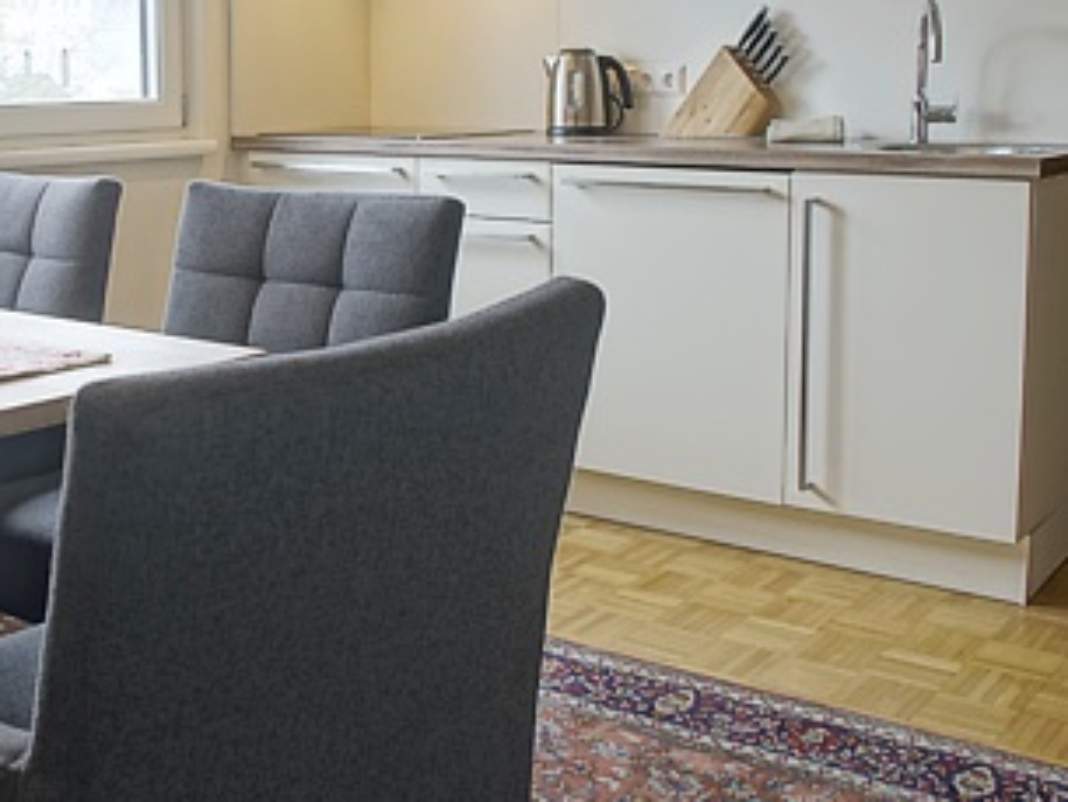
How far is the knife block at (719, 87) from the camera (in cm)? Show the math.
Endpoints: (732, 49), (668, 137)
Actual size: about 28.0 cm
Size in pixels = sqrt((732 - 668)^2 + (137 - 49)^2) = 109 px
Focal length: about 1400 px
Depth = focal length * actual size / size in pixels = 1400 * 28.0 / 109 = 359.6 cm
